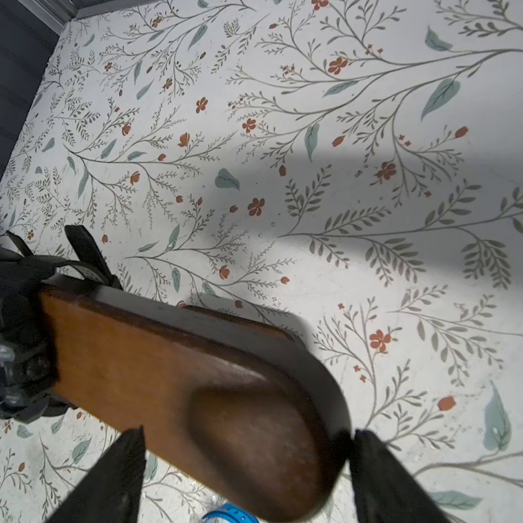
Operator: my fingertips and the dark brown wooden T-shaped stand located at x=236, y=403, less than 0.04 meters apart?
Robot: Yes
